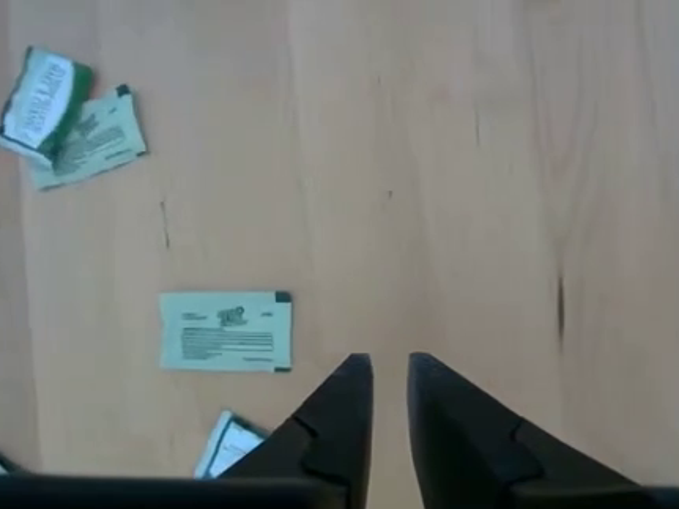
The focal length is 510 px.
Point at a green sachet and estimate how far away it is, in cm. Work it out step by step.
Pixel: (49, 93)
Endpoints: (23, 154), (64, 57)
Apparent span = sqrt((64 - 23)**2 + (154 - 57)**2) = 105 px
True span ~ 5.0 cm
Distance = focal length * true span / apparent span = 510 * 5.0 / 105 = 24.3 cm
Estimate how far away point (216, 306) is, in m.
0.223
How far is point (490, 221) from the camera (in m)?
0.206
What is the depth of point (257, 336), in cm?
22.0
